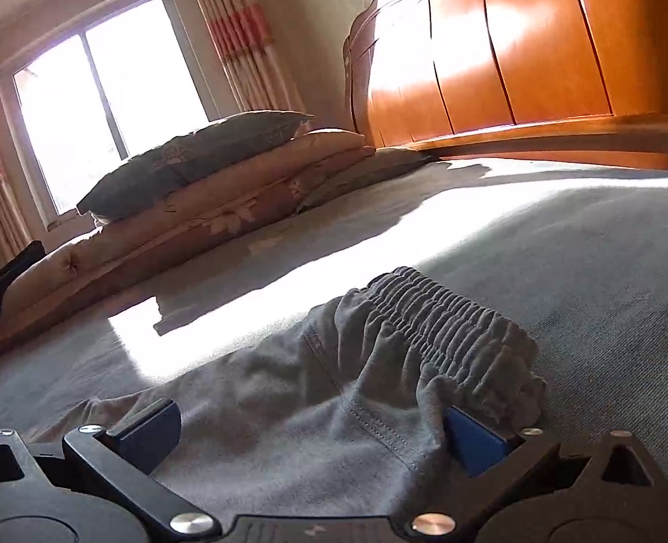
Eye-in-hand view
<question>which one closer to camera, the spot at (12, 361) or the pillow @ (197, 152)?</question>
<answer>spot at (12, 361)</answer>
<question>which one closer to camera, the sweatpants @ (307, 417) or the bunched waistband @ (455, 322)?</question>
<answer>bunched waistband</answer>
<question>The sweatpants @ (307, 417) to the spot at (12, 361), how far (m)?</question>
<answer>0.964</answer>
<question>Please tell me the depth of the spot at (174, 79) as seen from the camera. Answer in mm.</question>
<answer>2453</answer>
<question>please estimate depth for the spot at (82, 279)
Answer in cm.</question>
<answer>102.0</answer>
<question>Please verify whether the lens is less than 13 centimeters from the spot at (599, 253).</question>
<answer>no</answer>
